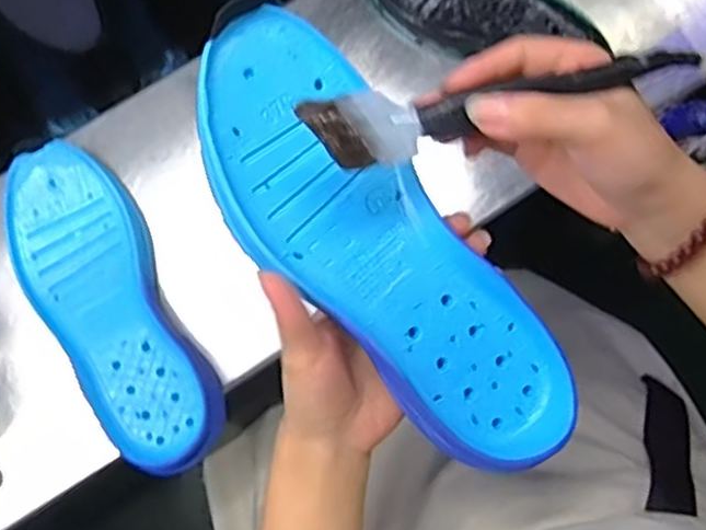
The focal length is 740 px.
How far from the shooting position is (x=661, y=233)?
1.125 feet

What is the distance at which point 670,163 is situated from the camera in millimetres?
326

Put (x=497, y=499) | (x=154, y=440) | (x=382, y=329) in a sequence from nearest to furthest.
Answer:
(x=382, y=329), (x=497, y=499), (x=154, y=440)

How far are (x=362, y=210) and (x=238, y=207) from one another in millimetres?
64

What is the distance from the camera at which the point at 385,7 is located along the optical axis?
0.575 m

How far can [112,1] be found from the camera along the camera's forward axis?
0.634 m

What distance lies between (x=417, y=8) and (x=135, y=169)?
25.3 centimetres

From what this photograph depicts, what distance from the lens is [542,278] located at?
2.352ft

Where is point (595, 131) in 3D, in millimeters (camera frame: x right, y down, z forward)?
(102, -56, 306)

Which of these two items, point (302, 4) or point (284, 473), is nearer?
point (284, 473)

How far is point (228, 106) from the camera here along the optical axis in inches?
13.79

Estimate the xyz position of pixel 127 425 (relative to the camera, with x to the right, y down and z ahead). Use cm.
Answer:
(-15.5, 11.0, 51.9)

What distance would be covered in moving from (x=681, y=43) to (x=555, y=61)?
32.1 centimetres

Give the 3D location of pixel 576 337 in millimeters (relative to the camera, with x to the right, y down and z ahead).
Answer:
(176, 57, 583)

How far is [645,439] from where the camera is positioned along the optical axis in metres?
0.472

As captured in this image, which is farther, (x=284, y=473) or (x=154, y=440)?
(x=154, y=440)

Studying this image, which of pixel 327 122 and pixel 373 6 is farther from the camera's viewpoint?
pixel 373 6

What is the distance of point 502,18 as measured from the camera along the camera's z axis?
0.567 m

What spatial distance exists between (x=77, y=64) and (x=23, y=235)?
0.176m

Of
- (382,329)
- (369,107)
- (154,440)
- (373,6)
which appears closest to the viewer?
(369,107)

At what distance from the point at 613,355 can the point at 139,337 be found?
358 mm

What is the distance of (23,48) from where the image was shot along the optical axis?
0.631 meters

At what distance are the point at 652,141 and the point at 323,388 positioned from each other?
0.188 metres
